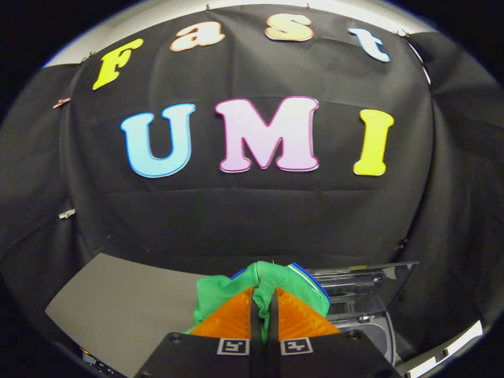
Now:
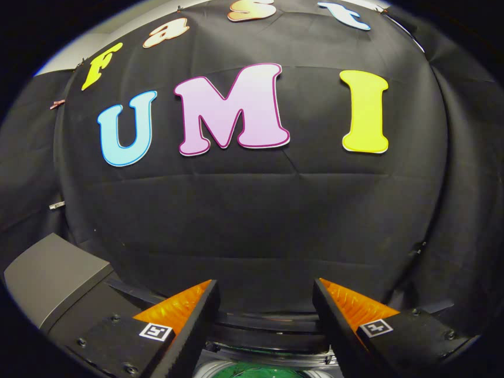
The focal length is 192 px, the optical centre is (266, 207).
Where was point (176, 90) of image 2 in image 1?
[217, 108]
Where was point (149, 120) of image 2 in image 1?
[187, 134]
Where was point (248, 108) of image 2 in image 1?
[287, 137]
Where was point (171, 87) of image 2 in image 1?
[210, 103]
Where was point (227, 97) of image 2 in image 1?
[270, 125]
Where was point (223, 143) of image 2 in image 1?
[263, 164]
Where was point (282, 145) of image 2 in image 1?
[311, 169]
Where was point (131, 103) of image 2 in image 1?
[164, 113]
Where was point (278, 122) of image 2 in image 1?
[310, 152]
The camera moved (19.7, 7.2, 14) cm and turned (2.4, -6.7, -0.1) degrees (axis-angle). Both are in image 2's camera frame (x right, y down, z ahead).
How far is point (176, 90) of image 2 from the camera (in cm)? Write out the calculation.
In image 1: (217, 108)
Lens distortion: too large to triangulate
Depth by eye ≈ 47.4 cm
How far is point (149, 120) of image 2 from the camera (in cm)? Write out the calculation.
In image 1: (187, 134)
Lens distortion: too large to triangulate
Depth by eye ≈ 51.9 cm
